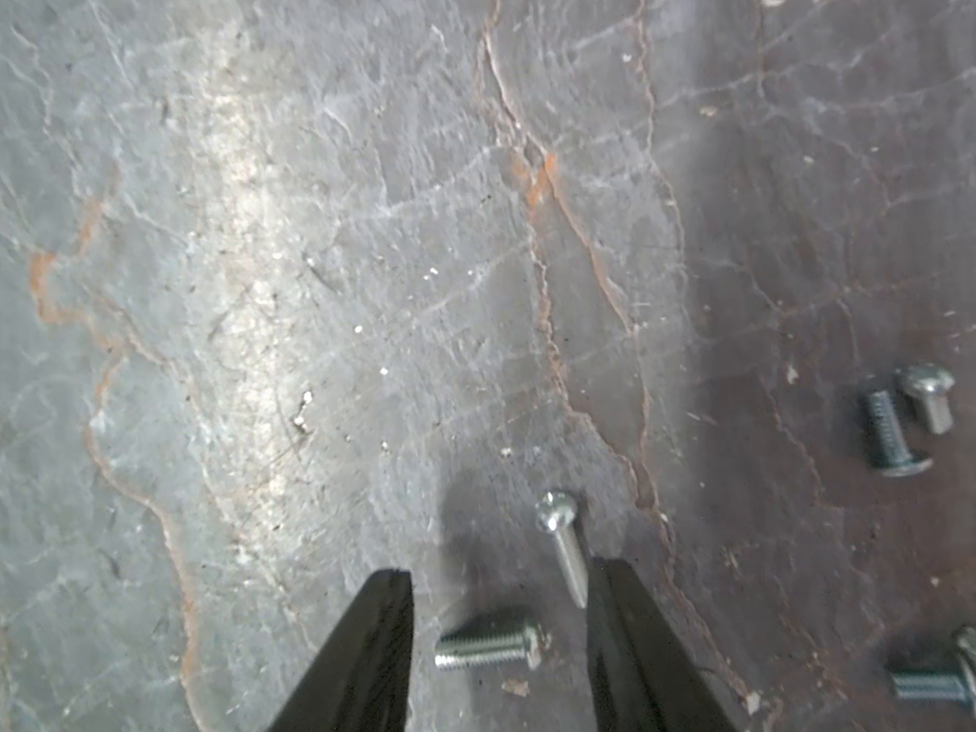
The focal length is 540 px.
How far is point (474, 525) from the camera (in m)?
0.117
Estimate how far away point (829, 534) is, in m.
0.120
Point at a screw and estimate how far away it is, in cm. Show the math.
Position in the image: (557, 507)
Edges: (554, 490), (572, 597)
Span in pixels = sqrt((572 - 554)**2 + (597 - 490)**2) = 109 px
Actual span ~ 2.3 cm
Depth = focal length * actual span / span in pixels = 540 * 2.3 / 109 = 11.4 cm
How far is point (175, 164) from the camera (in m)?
0.107
